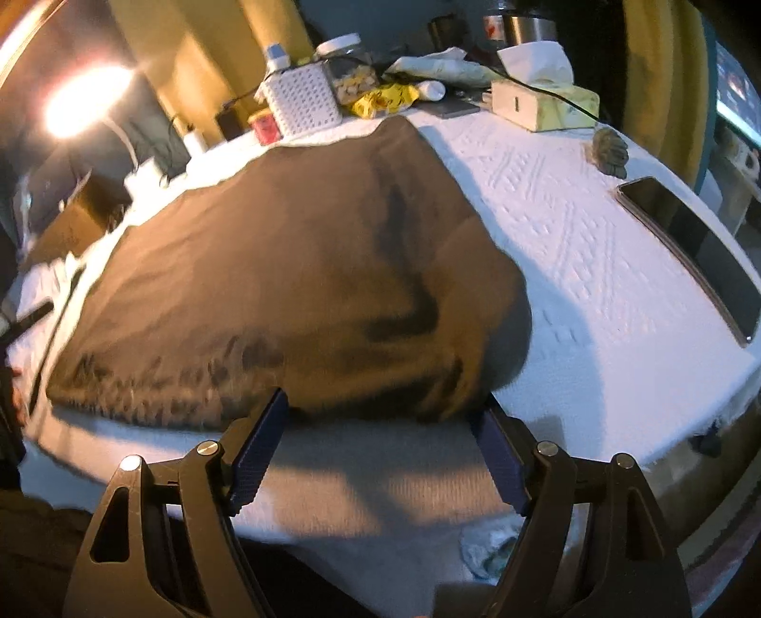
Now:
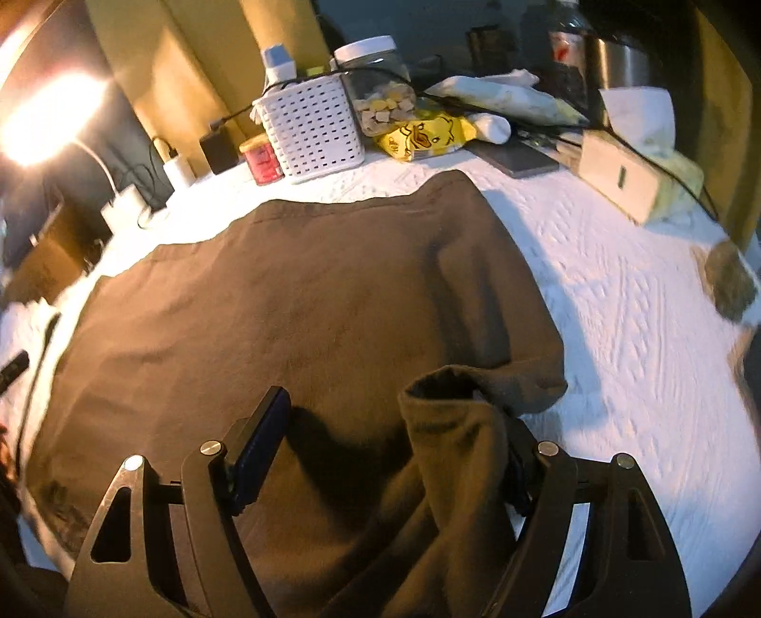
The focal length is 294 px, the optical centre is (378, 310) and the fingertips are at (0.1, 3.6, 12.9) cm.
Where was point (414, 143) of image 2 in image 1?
[374, 105]
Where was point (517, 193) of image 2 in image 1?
[442, 125]
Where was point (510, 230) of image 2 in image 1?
[433, 145]
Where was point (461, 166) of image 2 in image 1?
[406, 115]
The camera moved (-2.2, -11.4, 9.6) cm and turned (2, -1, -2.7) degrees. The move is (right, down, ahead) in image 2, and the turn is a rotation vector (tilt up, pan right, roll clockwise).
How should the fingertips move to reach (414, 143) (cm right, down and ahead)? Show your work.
Same point in image 1: (374, 105)
Lens distortion: too large to triangulate
Estimated depth ≈ 26.1 cm
Right of the camera ≈ 3.6 cm
Down from the camera ≈ -16.9 cm
Offset = (right, down, depth) - fingertips = (3.6, -16.9, 26.1) - (0.1, 3.6, 12.9) = (3.5, -20.5, 13.2) cm
Between the fingers? no
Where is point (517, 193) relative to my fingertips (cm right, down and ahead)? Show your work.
Same point in image 1: (442, 125)
Lens distortion: large, but it has little effect on this depth
Without the rotation = (442, 125) rotated by (-2, 1, 2.7) degrees = (454, 142)
Shift in x = 454 - 517 = -63 px
Pixels from centre = 454 - 378 = 76 px
Depth = (focal length * move right - pixels from centre * move ahead) / shift = (294 * (-2.2) - 76 * 9.6) / (-63) = (-646.8 - 729.6) / (-63) = -1376.4 / (-63) = 21.8 cm
Right of the camera ≈ 11.9 cm
Down from the camera ≈ -10.2 cm
Offset = (right, down, depth) - fingertips = (11.9, -10.2, 21.8) - (0.1, 3.6, 12.9) = (11.8, -13.8, 8.9) cm
Between the fingers? no
